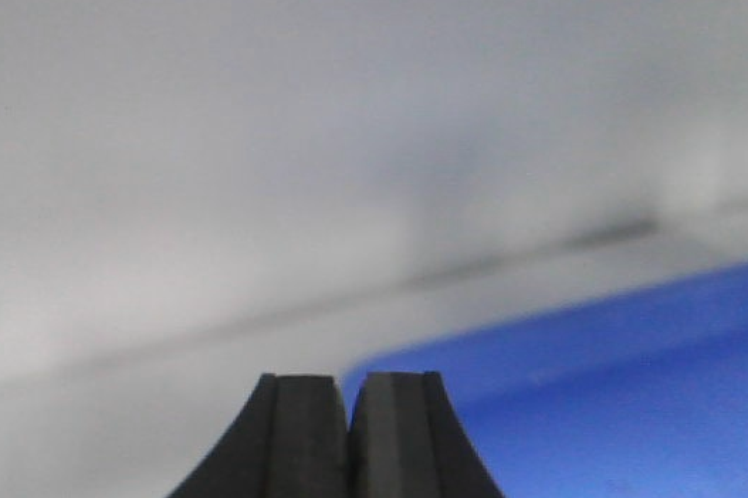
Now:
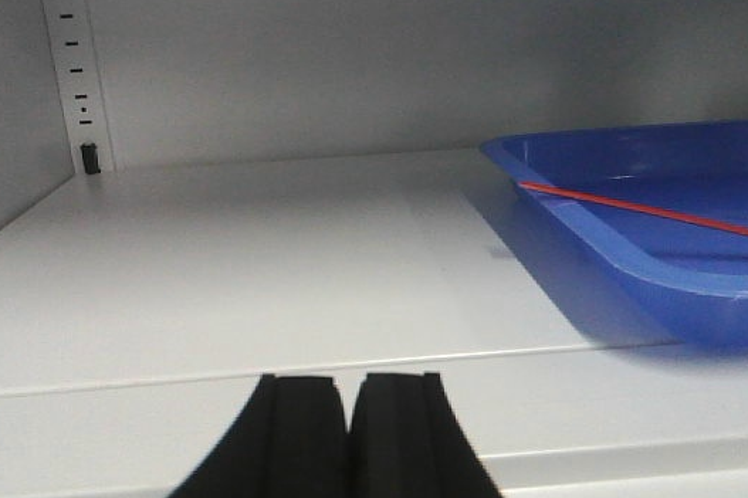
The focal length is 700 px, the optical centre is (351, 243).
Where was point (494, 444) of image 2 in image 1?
out of view
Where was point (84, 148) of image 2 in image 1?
out of view
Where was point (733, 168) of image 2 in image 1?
[600, 355]
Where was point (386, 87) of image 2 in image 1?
[226, 261]
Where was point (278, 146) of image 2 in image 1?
[109, 344]
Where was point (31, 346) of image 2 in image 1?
out of view
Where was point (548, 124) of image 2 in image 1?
[407, 268]
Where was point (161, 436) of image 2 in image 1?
out of view
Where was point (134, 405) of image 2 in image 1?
out of view
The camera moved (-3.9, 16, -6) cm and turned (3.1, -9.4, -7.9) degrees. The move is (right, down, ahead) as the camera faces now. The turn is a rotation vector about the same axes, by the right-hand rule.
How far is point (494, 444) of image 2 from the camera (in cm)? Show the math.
Same point in image 1: out of view, so can't triangulate
Estimated depth ~ 19.7 cm
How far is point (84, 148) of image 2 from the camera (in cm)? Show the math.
Same point in image 1: out of view, so can't triangulate
Estimated depth ~ 55.9 cm
